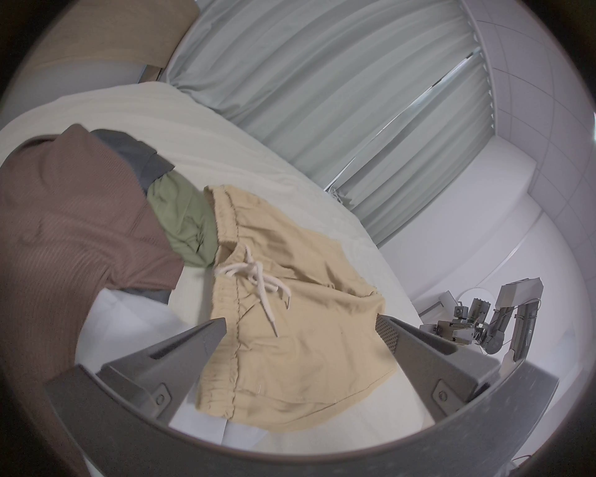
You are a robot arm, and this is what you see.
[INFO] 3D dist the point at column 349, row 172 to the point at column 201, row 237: 139.1 centimeters.
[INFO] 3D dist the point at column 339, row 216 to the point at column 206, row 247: 91.3 centimeters.
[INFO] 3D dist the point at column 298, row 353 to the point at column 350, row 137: 133.4 centimeters.
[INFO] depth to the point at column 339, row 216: 99.6 centimeters.
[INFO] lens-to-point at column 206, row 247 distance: 17.5 centimeters.
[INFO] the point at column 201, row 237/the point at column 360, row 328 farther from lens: The point at column 360, row 328.
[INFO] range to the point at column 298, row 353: 18.8 centimeters.
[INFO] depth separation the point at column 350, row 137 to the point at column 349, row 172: 24.5 centimeters.
